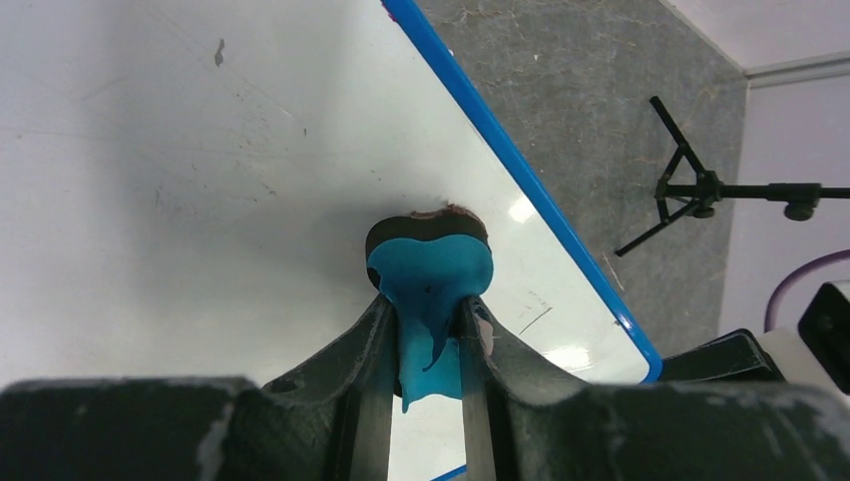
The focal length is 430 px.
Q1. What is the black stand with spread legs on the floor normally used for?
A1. Holding up equipment such as a camera or light

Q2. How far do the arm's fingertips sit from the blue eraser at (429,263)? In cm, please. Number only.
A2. 2.7

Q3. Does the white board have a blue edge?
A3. Yes, it does

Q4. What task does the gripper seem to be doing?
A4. It seems to be wiping a white board with a blue and black object held in its jaws.

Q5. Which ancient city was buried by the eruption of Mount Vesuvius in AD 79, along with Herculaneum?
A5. Pompeii

